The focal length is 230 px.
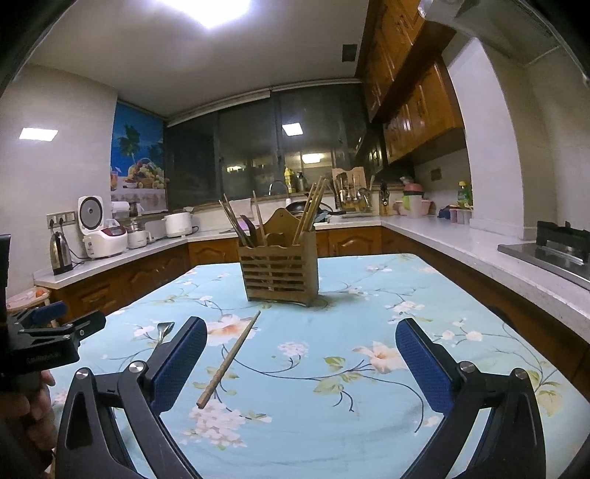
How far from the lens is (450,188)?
1.288 metres

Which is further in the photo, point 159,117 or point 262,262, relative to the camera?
point 159,117

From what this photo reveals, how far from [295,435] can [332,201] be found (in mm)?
1800

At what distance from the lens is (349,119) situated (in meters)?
1.916

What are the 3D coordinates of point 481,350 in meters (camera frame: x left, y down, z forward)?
(-0.225, 0.121, 0.195)

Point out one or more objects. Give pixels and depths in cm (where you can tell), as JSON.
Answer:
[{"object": "chopstick", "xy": [231, 359], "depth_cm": 26.7}, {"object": "wooden slatted utensil holder", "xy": [278, 269], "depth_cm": 42.5}, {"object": "table", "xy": [424, 294], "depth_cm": 38.5}, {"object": "stove", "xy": [553, 247]}]

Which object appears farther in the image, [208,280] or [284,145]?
[284,145]

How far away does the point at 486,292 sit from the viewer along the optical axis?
36.4 cm

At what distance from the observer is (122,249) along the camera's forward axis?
1142 mm

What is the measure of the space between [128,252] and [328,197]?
5.125 ft

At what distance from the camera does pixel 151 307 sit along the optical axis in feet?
1.450

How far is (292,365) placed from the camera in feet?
0.821

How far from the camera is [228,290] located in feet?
1.770

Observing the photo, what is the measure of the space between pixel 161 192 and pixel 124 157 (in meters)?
0.652

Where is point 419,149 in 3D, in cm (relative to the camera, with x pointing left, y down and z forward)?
(-77.8, -67.9, 122.6)

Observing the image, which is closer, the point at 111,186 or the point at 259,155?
the point at 111,186

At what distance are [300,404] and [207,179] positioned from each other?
2422 millimetres

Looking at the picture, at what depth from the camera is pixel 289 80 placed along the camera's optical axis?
1824mm
